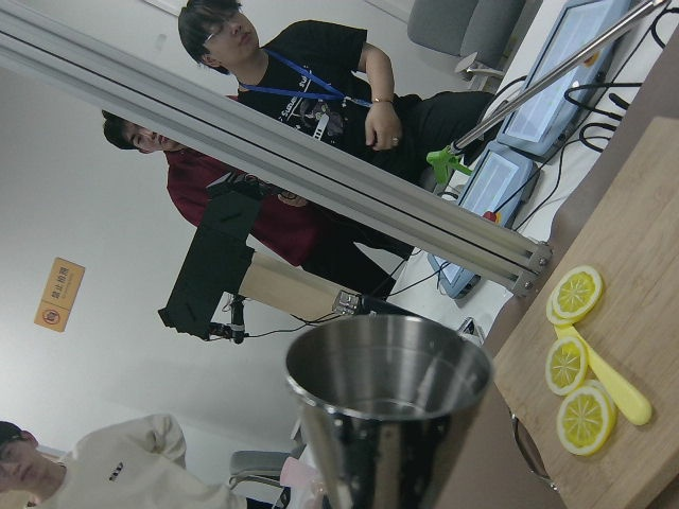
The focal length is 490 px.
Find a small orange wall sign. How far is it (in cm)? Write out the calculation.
Position in the image: (58, 298)
Endpoints: (47, 329), (70, 262)
Span in pixels = √((70 - 47)² + (329 - 262)²) = 71 px
Actual span ≈ 37.9 cm
Depth = focal length × actual span / span in pixels = 490 × 37.9 / 71 = 261.6 cm
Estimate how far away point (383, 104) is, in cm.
146.6
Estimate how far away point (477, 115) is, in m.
1.318
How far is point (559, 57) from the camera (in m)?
0.927
